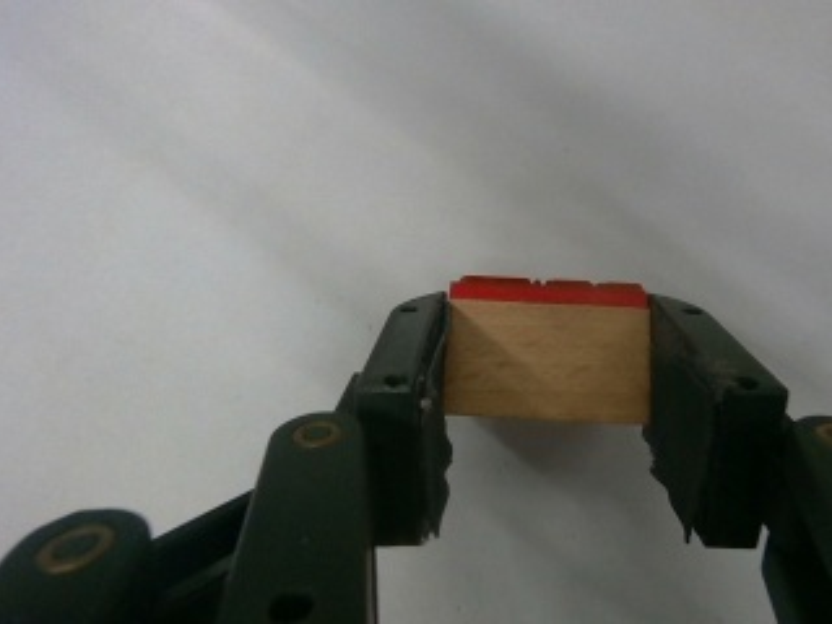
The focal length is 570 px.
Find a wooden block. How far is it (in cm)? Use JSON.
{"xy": [547, 354], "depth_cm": 8.5}
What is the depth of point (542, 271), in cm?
13.1
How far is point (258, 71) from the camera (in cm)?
14.1
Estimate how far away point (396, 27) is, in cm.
14.2
